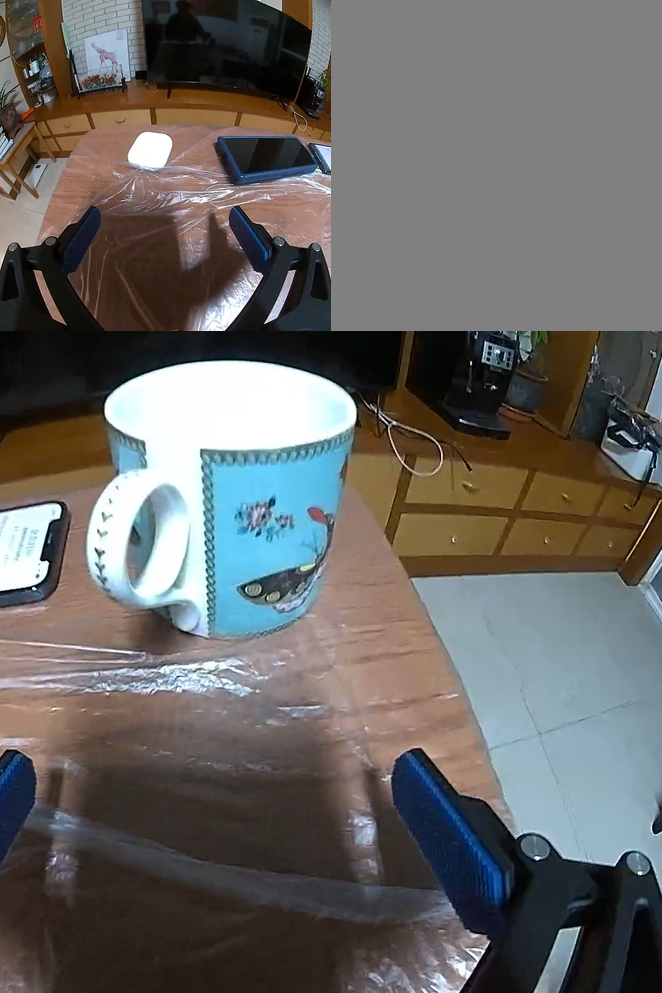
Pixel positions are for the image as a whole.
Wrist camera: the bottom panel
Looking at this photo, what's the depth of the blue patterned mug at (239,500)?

About 4.1 in.

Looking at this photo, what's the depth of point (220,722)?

About 5.3 in.

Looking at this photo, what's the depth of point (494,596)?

About 56.8 in.

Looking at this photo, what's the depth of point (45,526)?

About 6.4 in.

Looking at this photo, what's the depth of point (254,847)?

About 4.4 in.

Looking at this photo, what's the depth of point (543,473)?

About 47.7 in.

